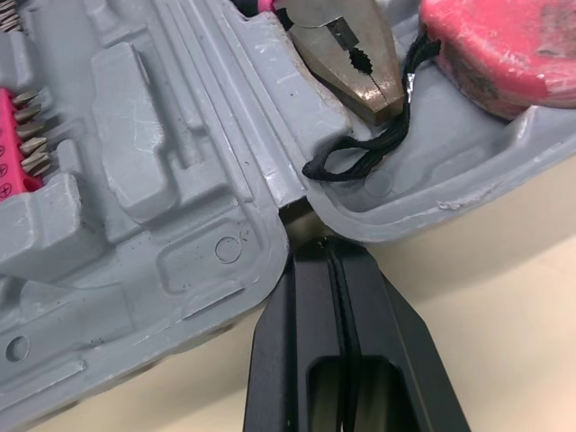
Looking through the camera, the surface at (562,182) is about 97 mm away.
The picture puts the surface at (190,394) at a depth of 100 mm.
The camera's distance to the hinge at (326,242) comes out to 91 mm.
The surface at (113,156) is at a depth of 105 mm.
The distance between the lens and the surface at (492,399) is 87 mm.
In camera coordinates, the surface at (96,142) has a depth of 120 mm.
